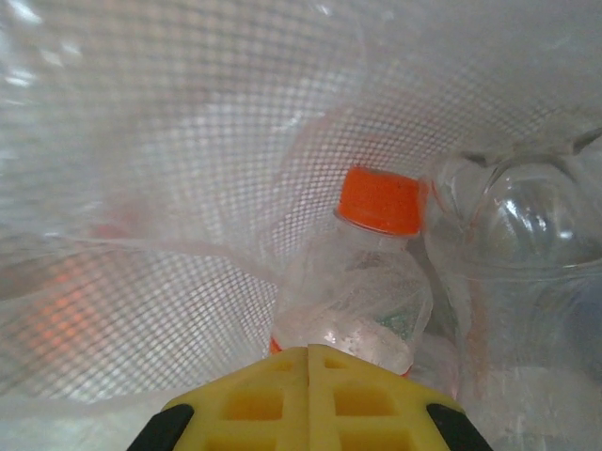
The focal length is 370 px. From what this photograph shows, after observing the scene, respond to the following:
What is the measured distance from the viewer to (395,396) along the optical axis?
0.068 meters

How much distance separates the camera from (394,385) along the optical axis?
70mm

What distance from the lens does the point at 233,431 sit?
0.058 metres

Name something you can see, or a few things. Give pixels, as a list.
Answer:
- orange-capped bottle [362,282]
- bigger clear bottle [527,282]
- crinkly bag [141,188]
